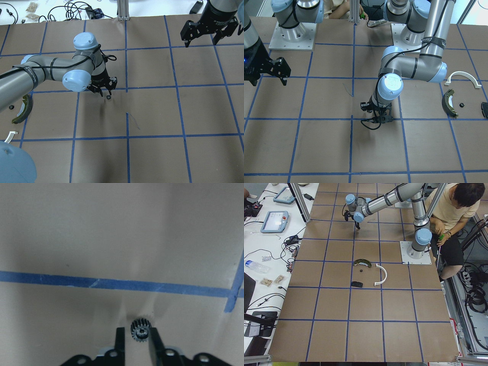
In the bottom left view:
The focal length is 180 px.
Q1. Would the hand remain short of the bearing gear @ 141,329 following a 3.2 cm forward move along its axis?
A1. no

